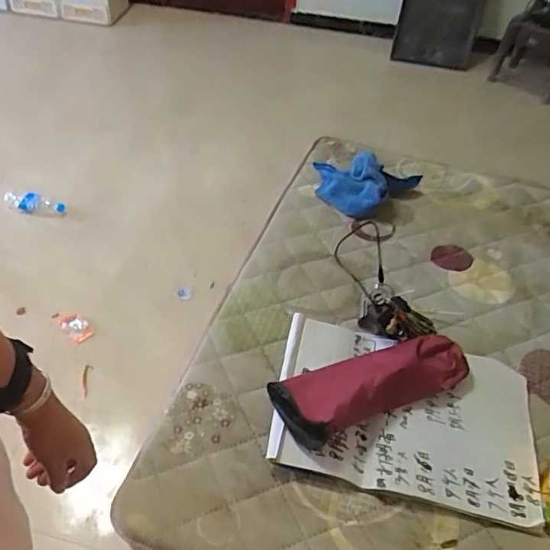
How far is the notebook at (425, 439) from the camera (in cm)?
60.1
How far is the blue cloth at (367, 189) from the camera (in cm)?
85.7
